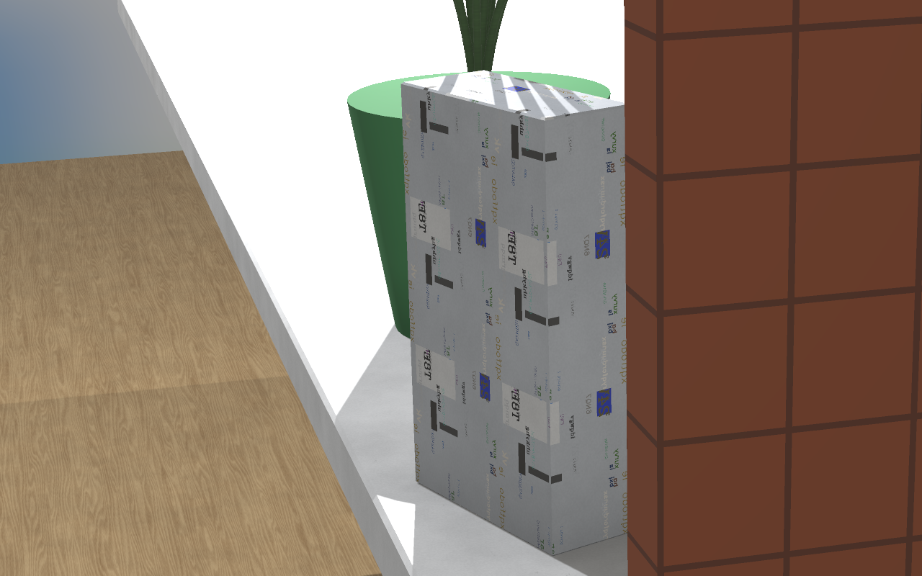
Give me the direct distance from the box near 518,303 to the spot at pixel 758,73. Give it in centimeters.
My estimate is 37.0 centimetres.
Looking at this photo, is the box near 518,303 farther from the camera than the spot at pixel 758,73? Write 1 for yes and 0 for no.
1
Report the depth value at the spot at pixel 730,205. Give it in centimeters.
Approximately 39.2 centimetres.
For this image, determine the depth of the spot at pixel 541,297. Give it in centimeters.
Its depth is about 73.9 centimetres.
